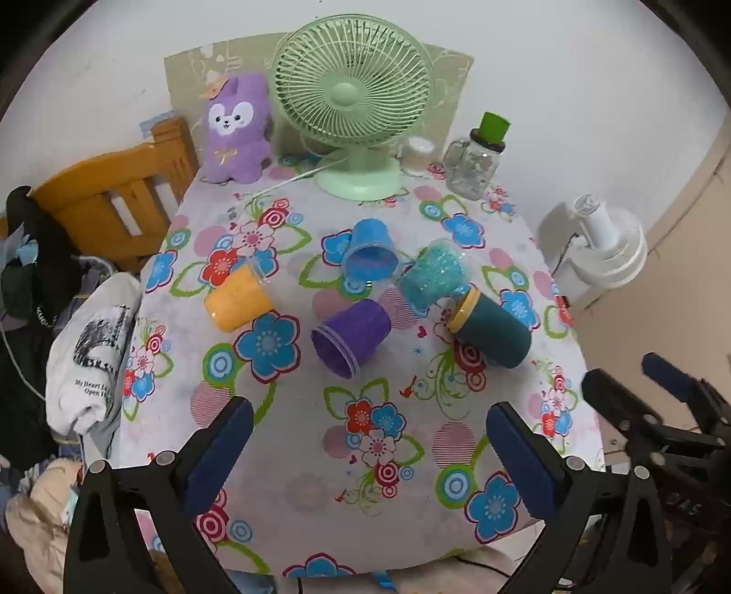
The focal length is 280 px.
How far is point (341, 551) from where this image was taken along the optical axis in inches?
8.90

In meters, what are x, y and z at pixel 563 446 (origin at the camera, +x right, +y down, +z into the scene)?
(0.286, 0.188, 0.306)

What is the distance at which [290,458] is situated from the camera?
272 mm

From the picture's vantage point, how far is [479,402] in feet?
1.073

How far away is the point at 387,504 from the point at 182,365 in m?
0.297

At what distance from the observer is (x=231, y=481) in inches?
9.71

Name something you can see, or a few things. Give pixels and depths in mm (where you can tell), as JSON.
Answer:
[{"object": "small white jar", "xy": [418, 156], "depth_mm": 490}, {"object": "white floor fan", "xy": [603, 247], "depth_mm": 579}, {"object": "purple cup", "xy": [350, 336], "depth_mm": 275}, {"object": "blue cup", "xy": [370, 251]}, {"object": "green desk fan", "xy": [354, 101], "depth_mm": 269}, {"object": "wooden chair", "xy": [114, 201]}]

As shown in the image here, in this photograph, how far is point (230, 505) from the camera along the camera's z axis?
0.763 ft

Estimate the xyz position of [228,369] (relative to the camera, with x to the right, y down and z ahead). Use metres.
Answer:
(-0.170, 0.062, 0.307)

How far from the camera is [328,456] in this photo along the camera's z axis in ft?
0.914

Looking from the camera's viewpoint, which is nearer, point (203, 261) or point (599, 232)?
point (203, 261)

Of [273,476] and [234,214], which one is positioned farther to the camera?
[234,214]

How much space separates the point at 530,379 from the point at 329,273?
0.327m

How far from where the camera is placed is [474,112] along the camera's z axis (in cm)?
46.0

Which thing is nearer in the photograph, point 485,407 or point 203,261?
point 485,407

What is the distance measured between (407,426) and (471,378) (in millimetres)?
108

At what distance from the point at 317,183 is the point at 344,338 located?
35.3cm

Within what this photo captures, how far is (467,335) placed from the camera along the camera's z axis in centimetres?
33.7
